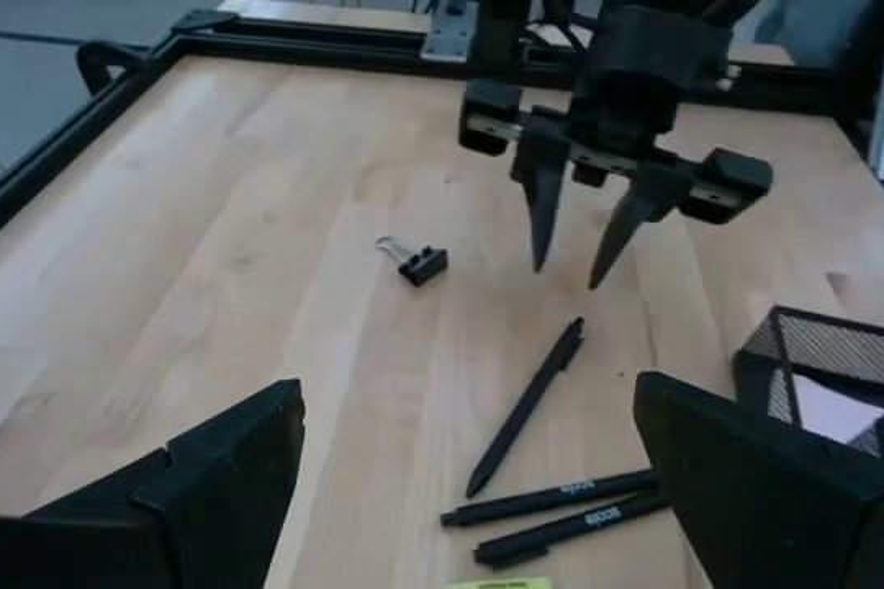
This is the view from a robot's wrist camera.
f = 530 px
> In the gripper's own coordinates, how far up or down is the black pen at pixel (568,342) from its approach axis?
8.5 centimetres down.
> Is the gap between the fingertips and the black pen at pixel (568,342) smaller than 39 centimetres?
Yep.
